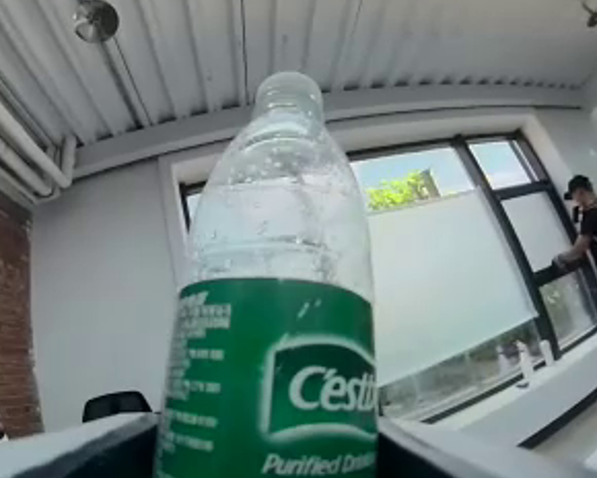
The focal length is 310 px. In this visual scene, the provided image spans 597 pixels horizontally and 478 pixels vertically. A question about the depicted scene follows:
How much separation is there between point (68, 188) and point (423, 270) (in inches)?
107.78

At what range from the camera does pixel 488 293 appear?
2.301m

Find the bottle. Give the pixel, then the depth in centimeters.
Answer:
[264, 464], 5.0 centimeters

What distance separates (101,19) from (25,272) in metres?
1.635

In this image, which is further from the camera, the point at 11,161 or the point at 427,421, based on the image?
the point at 427,421

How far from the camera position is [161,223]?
6.248 ft

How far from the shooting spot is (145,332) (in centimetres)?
162.6

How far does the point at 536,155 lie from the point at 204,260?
12.759 ft

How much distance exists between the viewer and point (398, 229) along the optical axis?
2.426 metres

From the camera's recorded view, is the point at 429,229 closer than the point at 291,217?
No

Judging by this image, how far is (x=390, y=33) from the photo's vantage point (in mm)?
1948

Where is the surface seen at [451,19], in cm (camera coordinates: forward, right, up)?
(191.4, 111.8, 157.9)

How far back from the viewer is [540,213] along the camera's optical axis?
267.0 cm

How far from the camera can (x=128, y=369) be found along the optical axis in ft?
5.015

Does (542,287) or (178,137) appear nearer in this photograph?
(178,137)

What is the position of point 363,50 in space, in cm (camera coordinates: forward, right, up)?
(203.3, 47.2, 132.9)

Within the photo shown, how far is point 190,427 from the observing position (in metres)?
0.056

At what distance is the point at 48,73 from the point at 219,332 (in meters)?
2.150
